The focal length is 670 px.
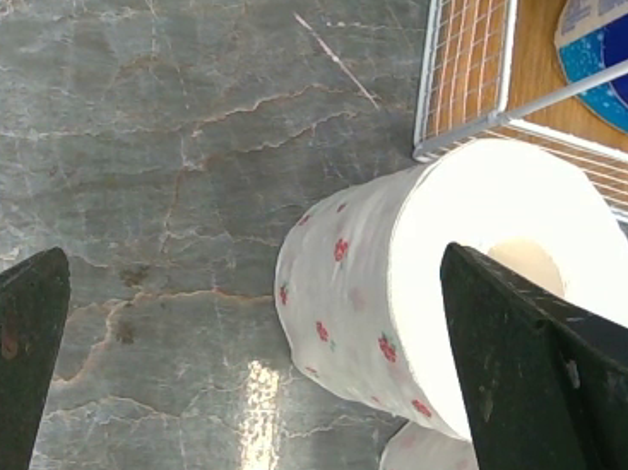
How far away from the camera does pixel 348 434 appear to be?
0.341 metres

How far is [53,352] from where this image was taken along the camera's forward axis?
14.0cm

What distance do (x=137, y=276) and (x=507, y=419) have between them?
226mm

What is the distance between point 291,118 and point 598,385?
27.7 cm

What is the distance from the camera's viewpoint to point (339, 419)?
13.40 inches

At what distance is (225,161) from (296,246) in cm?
5.7

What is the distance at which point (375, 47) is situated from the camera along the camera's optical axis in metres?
0.366

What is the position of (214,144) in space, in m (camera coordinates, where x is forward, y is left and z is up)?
(0.328, 0.049, 0.045)

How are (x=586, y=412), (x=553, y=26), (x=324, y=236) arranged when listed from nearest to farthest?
(x=586, y=412)
(x=324, y=236)
(x=553, y=26)

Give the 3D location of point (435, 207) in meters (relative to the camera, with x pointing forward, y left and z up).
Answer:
(0.236, -0.042, 0.010)

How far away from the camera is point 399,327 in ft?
0.742

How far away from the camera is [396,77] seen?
1.212ft

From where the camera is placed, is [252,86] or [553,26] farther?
[553,26]

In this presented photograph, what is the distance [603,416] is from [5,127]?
0.282 metres

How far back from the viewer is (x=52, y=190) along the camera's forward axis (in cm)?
29.8

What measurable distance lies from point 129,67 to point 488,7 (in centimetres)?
18.3

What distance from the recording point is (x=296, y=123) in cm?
34.5

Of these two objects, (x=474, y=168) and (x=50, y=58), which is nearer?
(x=474, y=168)

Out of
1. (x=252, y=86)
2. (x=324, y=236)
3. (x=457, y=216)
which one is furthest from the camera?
(x=252, y=86)

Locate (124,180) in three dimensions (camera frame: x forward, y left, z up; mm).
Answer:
(311, 90, 26)

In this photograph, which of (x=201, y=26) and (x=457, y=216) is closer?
(x=457, y=216)

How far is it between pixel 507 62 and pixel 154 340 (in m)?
0.203

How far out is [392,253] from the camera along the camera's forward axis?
0.228 meters
